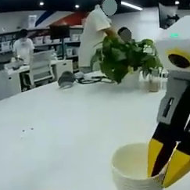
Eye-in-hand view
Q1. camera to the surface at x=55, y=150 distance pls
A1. roughly 42.9 cm

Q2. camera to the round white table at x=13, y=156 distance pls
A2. roughly 41.2 cm

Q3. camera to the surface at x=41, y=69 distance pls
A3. roughly 302.7 cm

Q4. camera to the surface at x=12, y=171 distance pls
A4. roughly 35.4 cm

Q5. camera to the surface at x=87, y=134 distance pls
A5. roughly 49.1 cm

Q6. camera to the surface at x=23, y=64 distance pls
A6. roughly 356.0 cm

